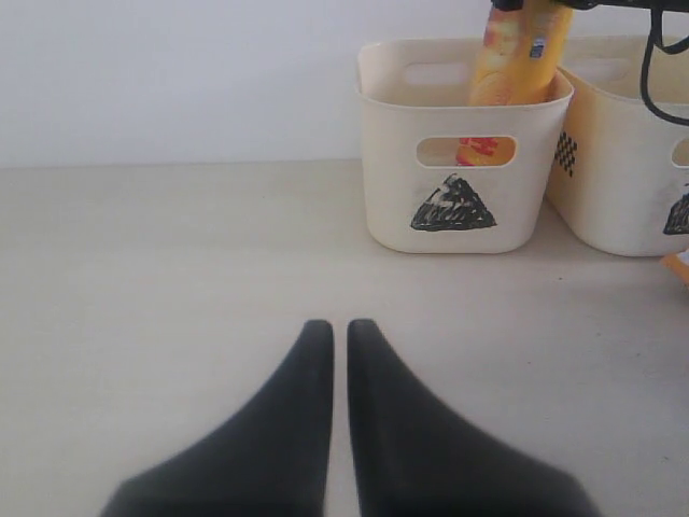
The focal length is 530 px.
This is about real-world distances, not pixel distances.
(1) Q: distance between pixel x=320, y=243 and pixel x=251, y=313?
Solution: 0.117 m
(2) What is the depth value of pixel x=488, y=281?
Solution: 0.455 m
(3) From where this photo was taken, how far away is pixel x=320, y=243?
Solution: 0.516 m
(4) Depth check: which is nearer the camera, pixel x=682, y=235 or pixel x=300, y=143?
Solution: pixel x=682, y=235
